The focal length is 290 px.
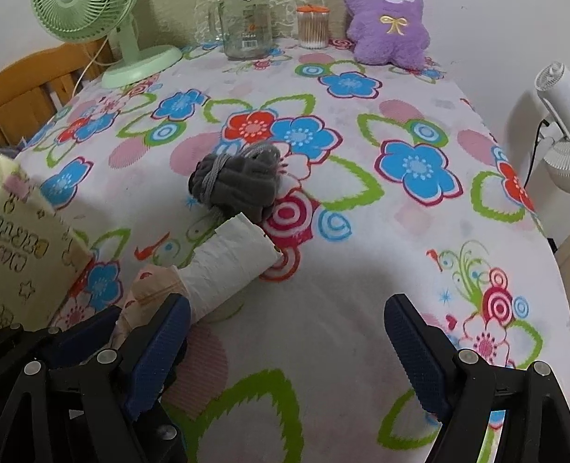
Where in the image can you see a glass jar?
[245, 19]

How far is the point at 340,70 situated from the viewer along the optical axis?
366 mm

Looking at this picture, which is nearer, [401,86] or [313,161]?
[313,161]

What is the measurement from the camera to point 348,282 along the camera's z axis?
6.76 inches

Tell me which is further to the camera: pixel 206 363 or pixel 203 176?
pixel 203 176

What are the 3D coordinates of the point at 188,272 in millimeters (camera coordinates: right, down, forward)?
(-49, 21, 139)

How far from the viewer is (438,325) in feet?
0.491

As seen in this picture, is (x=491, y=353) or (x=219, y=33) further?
(x=219, y=33)

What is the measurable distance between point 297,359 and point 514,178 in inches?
10.75

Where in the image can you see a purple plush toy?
(389, 23)

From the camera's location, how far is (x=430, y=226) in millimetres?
193

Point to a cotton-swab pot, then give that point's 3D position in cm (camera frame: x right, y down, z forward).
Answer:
(313,26), at (4.9, -35.2, 40.0)

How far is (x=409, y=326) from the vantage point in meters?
0.092

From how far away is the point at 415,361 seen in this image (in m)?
0.084

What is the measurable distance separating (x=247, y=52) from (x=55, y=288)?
0.422 metres

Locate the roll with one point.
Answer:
[233, 275]

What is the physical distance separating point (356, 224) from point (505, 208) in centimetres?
14.7

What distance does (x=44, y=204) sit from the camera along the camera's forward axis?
5.35 inches

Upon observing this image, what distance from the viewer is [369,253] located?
0.601 ft

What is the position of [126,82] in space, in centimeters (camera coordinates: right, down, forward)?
(-28.5, -26.4, 40.6)

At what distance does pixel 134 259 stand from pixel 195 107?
8.45 inches
